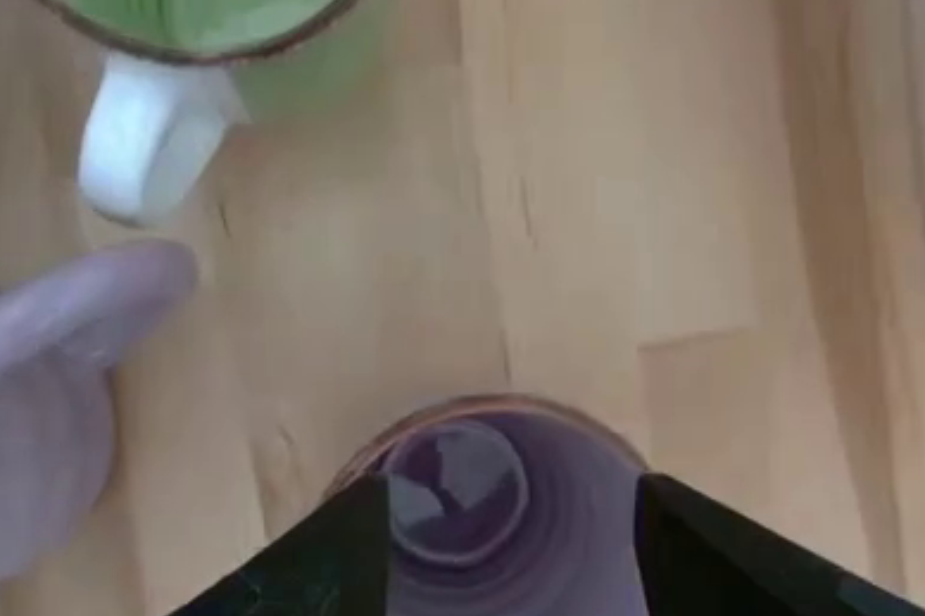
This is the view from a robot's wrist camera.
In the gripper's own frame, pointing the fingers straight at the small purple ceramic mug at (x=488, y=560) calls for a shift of 0.2 cm right and 9.4 cm down.
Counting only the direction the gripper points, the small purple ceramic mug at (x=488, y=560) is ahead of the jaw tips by 12.4 cm.
